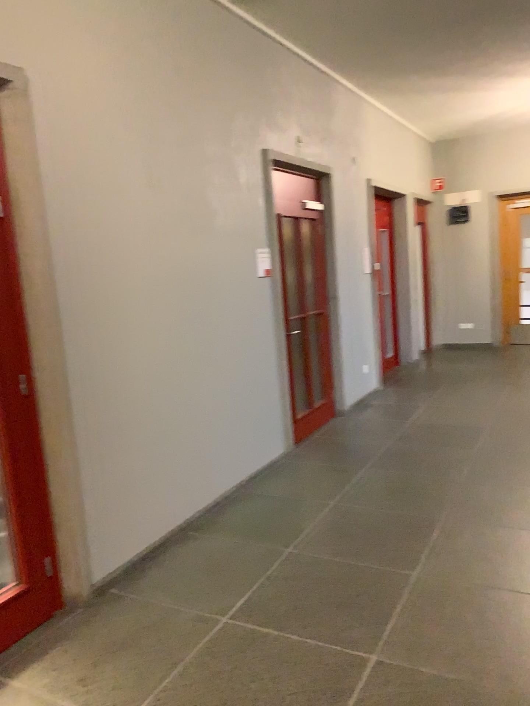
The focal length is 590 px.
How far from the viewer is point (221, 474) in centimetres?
405

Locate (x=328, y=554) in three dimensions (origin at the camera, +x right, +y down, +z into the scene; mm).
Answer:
(343, 1111, 3111)

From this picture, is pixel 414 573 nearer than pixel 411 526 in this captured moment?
Yes

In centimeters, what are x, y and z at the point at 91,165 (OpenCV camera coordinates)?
(-87, -91, 296)

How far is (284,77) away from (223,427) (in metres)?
3.03

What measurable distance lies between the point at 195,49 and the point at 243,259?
143cm

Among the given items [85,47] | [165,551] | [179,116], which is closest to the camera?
[85,47]

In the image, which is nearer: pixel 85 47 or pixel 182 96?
pixel 85 47

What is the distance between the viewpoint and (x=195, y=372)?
3.82m

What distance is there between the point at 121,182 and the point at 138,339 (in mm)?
860

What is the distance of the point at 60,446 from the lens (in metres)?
2.71

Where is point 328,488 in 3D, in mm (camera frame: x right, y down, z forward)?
(446, 987, 4043)

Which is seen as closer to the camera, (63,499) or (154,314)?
(63,499)

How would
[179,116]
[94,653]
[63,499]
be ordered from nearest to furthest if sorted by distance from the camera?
1. [94,653]
2. [63,499]
3. [179,116]

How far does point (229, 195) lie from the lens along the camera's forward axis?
4.20 metres

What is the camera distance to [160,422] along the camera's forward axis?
11.3 ft

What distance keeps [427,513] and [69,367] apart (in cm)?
224

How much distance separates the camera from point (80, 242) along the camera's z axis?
2.90 m

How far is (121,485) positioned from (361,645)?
1471 millimetres

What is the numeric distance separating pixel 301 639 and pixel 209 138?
3084 mm

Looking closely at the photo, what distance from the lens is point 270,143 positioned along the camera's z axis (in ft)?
15.6

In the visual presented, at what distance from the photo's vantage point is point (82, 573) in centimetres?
283

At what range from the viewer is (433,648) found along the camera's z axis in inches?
91.0
